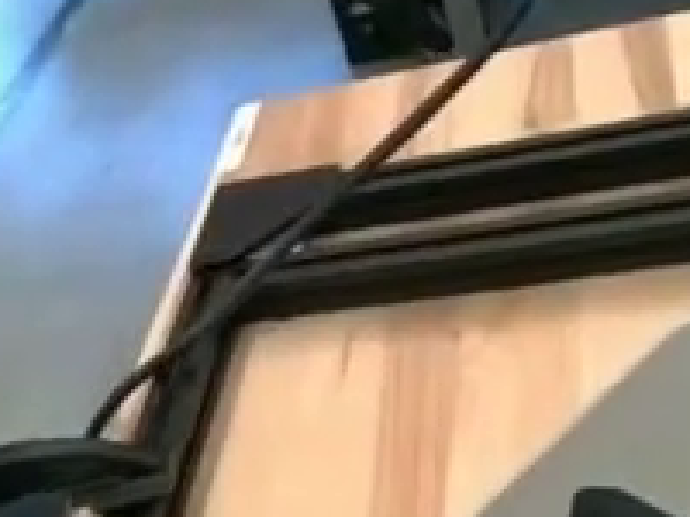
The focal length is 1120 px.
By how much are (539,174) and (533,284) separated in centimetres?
5.7

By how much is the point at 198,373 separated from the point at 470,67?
216 mm

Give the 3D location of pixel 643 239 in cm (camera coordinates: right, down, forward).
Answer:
(10.4, -0.6, 41.2)

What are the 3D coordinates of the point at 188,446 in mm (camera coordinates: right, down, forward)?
(-57, 68, 395)

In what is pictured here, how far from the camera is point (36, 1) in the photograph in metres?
3.353

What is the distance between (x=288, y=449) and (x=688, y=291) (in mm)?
149

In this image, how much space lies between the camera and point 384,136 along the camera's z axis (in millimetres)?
524

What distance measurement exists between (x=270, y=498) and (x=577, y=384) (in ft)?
0.358

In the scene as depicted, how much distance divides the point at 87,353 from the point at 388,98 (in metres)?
1.443

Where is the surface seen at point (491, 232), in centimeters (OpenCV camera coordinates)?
(5.4, -0.9, 43.6)

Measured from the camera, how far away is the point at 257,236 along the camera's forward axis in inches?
18.39

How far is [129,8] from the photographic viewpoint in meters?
3.069

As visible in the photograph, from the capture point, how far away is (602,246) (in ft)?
1.363

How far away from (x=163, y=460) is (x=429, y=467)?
0.295 ft

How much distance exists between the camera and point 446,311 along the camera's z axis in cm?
42.6

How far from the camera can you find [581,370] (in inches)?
15.08

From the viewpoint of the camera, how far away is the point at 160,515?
370 millimetres

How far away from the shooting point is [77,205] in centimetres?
231.5
